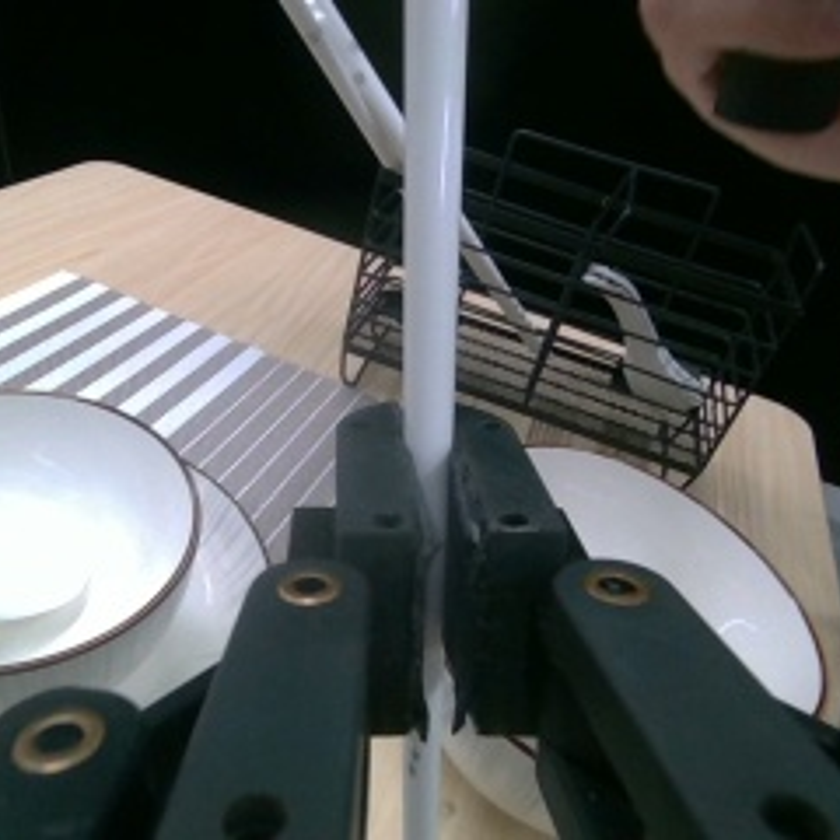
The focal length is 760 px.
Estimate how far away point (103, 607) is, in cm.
25.0
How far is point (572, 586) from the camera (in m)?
0.07
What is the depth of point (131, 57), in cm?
123.3
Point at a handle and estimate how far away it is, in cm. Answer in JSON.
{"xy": [782, 96], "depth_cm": 15.7}
